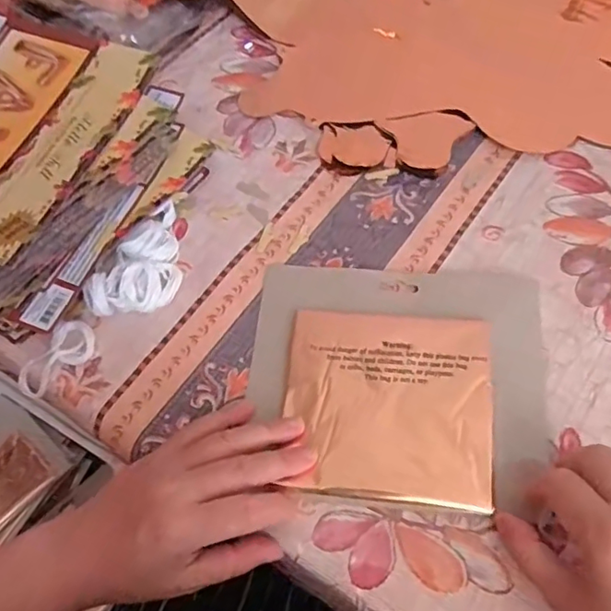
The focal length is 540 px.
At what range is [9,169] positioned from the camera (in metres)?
0.379

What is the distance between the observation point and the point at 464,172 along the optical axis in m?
0.440

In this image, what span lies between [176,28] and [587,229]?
0.394 meters

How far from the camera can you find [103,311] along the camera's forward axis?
378mm

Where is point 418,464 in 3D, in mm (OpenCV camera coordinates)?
(70, 98, 329)

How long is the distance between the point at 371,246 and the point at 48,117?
253mm

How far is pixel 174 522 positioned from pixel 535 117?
0.416 metres

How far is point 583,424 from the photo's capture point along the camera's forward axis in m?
0.341

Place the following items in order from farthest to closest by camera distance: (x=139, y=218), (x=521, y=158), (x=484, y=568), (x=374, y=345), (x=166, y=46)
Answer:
(x=166, y=46) → (x=521, y=158) → (x=139, y=218) → (x=374, y=345) → (x=484, y=568)

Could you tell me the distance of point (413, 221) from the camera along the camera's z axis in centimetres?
42.1

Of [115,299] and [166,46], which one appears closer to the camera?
[115,299]

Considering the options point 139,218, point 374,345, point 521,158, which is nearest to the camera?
point 374,345

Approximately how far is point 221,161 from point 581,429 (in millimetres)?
333

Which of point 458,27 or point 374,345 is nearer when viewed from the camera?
point 374,345

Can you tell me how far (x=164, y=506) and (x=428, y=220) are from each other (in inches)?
10.91

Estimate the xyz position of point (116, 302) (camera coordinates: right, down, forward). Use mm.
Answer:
(-131, -1, 382)

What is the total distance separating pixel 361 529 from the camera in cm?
31.7

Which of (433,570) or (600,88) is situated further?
(600,88)

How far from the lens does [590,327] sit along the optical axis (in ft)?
1.220

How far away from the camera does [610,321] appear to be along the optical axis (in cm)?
37.3

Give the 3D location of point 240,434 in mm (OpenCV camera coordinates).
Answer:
(-38, 76, 317)

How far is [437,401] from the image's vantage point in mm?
343

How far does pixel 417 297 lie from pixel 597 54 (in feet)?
0.968
